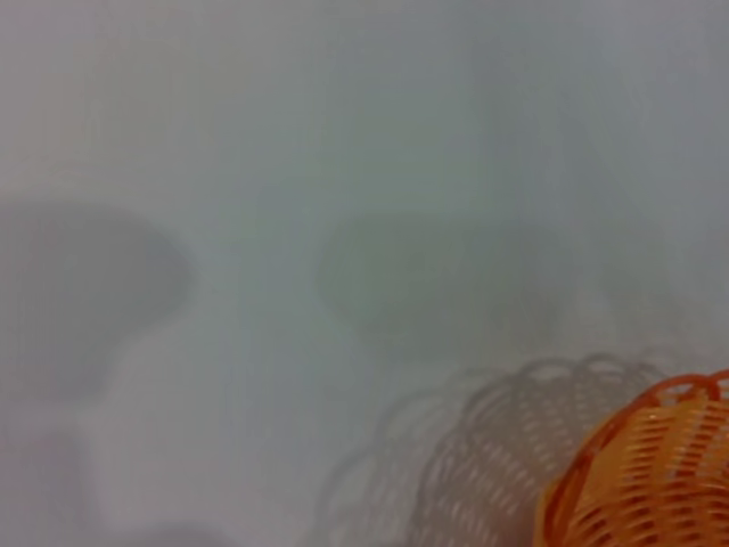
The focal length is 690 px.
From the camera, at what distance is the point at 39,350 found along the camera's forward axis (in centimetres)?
16.8

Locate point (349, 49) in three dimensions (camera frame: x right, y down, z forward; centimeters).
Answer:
(-0.3, -8.1, 24.9)

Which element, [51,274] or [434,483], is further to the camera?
[434,483]

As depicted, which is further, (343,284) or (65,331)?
(343,284)

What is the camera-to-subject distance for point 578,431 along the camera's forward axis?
0.833 feet

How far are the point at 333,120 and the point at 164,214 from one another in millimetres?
71

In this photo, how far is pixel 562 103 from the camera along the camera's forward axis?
307mm

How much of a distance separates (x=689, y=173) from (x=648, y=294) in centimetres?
8.3

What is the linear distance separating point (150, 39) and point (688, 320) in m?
0.249

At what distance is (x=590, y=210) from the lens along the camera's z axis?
296mm

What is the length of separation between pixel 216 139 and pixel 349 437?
0.319 ft

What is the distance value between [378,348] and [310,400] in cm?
3.0

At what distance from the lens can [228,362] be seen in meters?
0.191

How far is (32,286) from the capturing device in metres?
0.171

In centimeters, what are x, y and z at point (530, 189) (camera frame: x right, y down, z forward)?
(6.9, -3.5, 27.9)

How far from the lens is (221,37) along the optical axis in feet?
0.728

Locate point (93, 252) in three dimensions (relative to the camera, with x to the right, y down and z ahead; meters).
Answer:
(-0.068, -0.006, 0.181)

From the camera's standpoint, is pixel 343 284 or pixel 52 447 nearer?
pixel 52 447

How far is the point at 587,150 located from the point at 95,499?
241 millimetres

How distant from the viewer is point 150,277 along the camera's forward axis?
0.614 ft

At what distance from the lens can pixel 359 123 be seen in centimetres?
24.1
